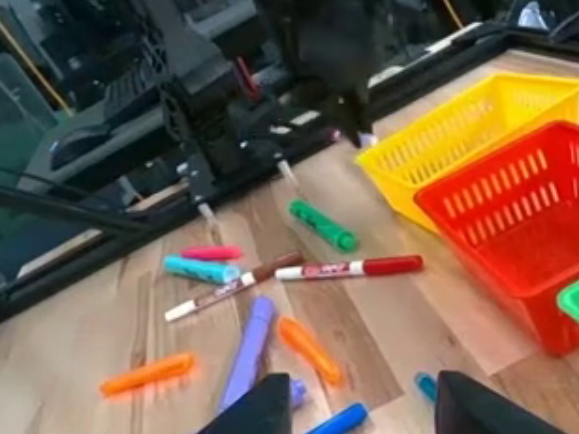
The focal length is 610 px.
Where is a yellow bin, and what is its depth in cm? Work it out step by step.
Pixel: (508, 104)
Opposite edges: (388, 199), (550, 77)
Size in the image = √((550 − 388)² + (199 − 77)²) = 203 px
Real size ≈ 15.6 cm
Depth = focal length × real size / size in the image = 610 × 15.6 / 203 = 46.9 cm
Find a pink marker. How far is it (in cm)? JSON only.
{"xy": [198, 252], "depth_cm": 63.0}
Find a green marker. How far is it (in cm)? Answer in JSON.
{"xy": [311, 217], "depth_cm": 57.2}
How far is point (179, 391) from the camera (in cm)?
45.1
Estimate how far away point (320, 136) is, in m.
0.751
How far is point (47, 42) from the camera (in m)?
3.039
